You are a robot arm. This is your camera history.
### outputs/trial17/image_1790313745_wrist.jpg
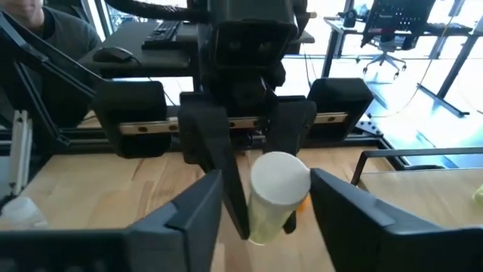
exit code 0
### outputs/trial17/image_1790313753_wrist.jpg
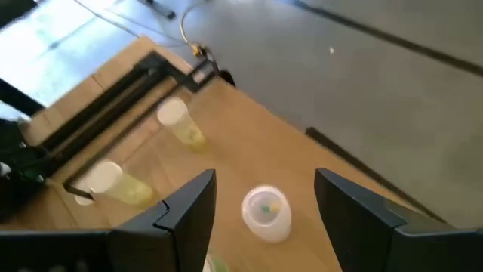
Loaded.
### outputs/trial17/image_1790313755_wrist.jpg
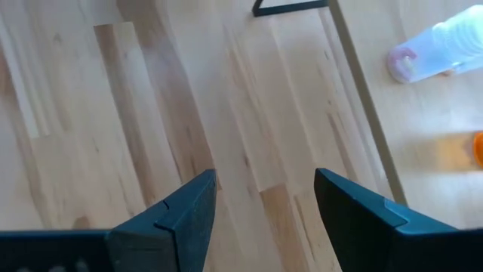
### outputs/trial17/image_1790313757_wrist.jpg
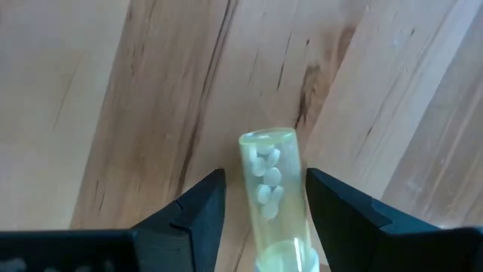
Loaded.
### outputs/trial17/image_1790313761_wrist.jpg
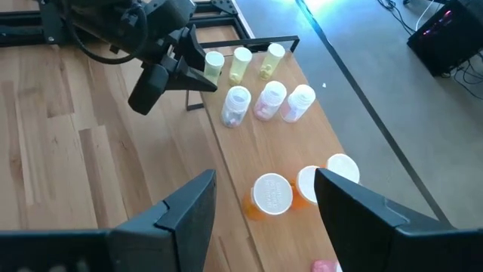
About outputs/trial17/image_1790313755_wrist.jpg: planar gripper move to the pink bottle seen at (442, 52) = 13 cm to the right / 5 cm up
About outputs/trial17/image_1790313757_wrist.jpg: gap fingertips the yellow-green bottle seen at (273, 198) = 1 cm
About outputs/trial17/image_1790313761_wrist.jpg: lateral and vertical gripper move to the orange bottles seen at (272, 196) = 2 cm to the right / 10 cm down
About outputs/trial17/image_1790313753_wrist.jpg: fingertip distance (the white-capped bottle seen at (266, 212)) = 12 cm
